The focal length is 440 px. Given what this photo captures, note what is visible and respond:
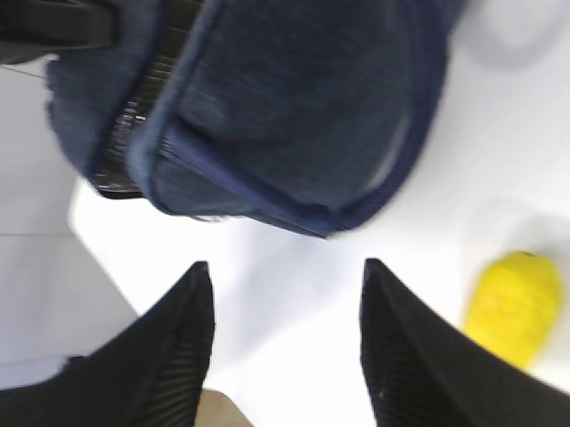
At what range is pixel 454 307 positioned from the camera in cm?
28.3

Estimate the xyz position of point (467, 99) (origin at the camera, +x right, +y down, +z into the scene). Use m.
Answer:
(0.121, -0.066, 0.296)

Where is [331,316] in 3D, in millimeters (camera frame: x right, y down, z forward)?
(40, 106, 390)

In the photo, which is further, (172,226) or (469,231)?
(172,226)

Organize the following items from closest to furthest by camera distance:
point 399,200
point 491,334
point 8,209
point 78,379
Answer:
point 78,379, point 491,334, point 399,200, point 8,209

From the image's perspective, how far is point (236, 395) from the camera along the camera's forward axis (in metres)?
0.529

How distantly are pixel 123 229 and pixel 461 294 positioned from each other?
686 millimetres

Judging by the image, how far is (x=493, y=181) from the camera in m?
0.271

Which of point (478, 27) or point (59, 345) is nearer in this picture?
point (478, 27)

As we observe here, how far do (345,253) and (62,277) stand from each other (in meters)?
0.824

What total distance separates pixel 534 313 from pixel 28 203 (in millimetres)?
937

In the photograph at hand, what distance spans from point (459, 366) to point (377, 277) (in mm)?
35

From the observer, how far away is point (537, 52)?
0.853 feet

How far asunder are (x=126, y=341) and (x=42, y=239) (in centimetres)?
98.5

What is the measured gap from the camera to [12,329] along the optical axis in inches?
37.90

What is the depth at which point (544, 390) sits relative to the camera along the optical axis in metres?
0.064

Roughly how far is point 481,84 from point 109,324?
1051mm

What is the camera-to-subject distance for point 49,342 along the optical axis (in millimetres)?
1018

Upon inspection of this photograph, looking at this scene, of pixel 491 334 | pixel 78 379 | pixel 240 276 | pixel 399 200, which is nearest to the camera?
pixel 78 379

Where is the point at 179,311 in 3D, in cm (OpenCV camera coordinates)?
(-2.2, 2.3, 8.8)

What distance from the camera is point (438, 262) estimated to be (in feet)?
0.980

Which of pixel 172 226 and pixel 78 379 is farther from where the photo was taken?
pixel 172 226

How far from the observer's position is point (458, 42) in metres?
0.309
